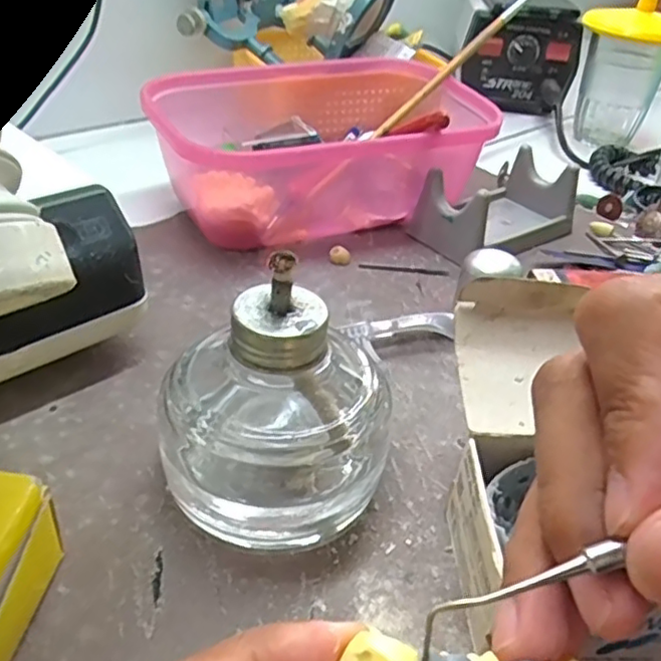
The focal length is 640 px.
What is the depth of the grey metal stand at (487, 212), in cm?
38.4
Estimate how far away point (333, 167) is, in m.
0.362
